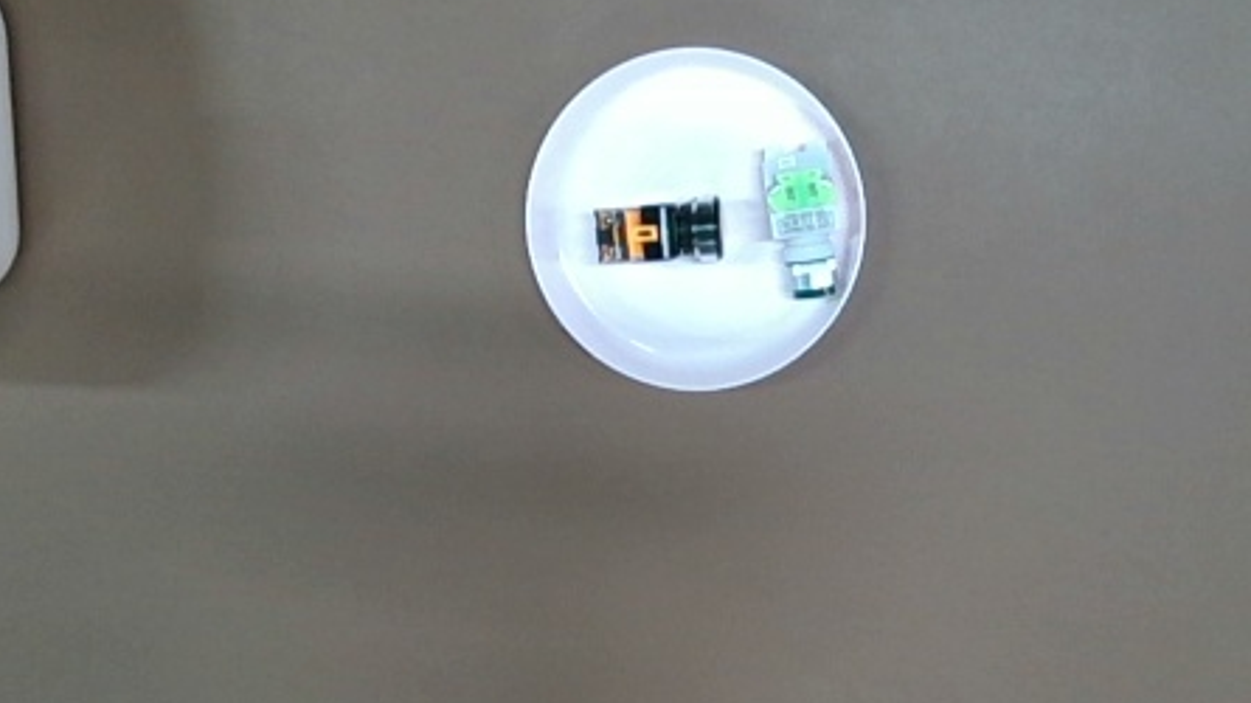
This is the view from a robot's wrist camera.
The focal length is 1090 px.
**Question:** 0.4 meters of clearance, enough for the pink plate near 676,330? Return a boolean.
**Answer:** true

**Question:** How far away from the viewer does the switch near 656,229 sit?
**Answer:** Its depth is about 57.2 centimeters.

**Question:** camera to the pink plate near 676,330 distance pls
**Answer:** Maybe 61.3 centimeters.

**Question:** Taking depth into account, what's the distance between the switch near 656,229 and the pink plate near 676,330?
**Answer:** Roughly 6.6 centimeters in a straight line.

